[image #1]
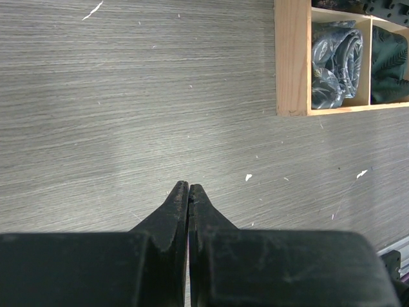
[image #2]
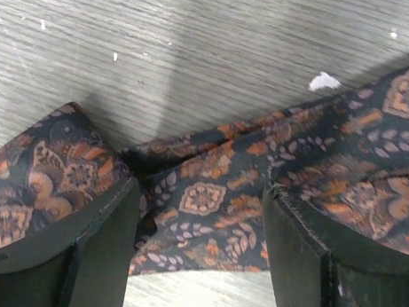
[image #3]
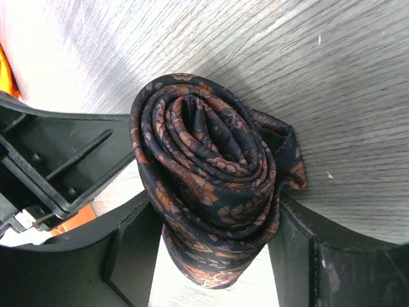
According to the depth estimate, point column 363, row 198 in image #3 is 97 millimetres from the camera.
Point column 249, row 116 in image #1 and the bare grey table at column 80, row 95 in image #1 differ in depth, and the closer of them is the bare grey table at column 80, row 95 in image #1.
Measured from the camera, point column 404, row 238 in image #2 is 153 millimetres away.
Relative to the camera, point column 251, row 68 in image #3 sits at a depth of 112 millimetres.
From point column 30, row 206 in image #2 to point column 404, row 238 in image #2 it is 147 millimetres.
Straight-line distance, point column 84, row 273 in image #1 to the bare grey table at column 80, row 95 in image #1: 241 millimetres.
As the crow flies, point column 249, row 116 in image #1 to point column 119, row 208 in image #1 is 182 millimetres.
